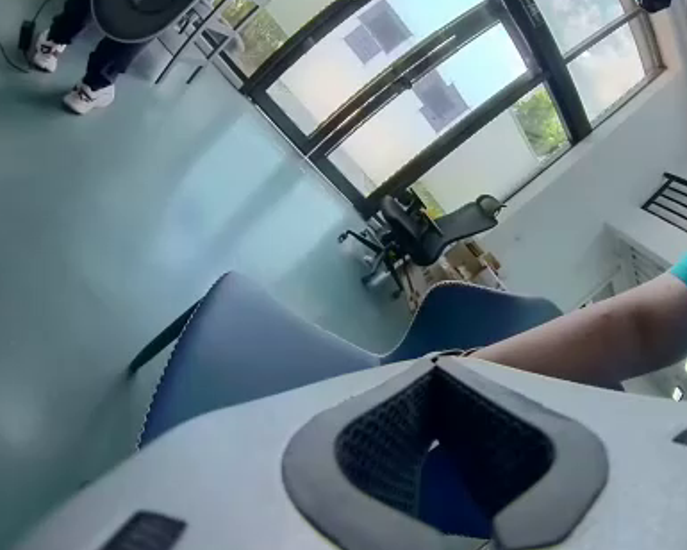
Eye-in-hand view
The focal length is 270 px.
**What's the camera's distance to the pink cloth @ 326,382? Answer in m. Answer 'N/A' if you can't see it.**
N/A

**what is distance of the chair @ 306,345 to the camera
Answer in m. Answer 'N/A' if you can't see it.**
0.50 m

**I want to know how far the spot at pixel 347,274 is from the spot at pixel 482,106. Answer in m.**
2.10 m

